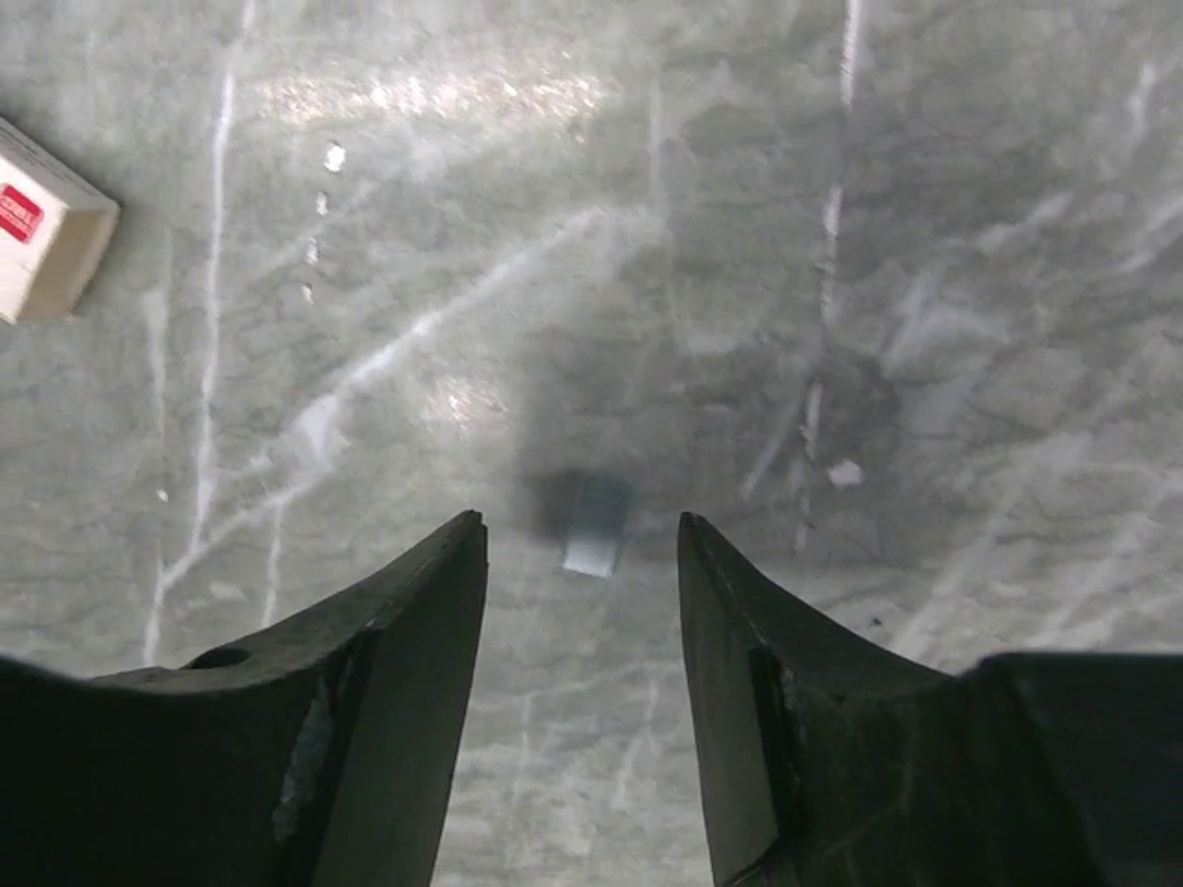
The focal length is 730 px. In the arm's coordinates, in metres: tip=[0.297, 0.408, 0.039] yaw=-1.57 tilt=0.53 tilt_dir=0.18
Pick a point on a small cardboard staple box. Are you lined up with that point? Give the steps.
Small cardboard staple box: at (56, 220)
Spot straight below the gripper: (592, 487)
Gap right in the image ~ -0.102 m
Gap up in the image ~ 0.061 m
Image right, in the arm's axes = (cos(yaw), sin(yaw)) = (cos(-1.57), sin(-1.57)) = (0.001, -1.000)
Image up, in the arm's axes = (-sin(yaw), cos(yaw)) = (1.000, 0.001)
Move = gap right * image right + gap up * image up = -0.102 * (0.001, -1.000) + 0.061 * (1.000, 0.001) = (0.061, 0.102) m
Goal = tip + move = (0.297, 0.408) + (0.061, 0.102) = (0.358, 0.510) m
Distance to move = sqrt(0.061**2 + 0.102**2) = 0.119 m
Lined up (within 0.02 m)? 0.119 >= 0.02, so no
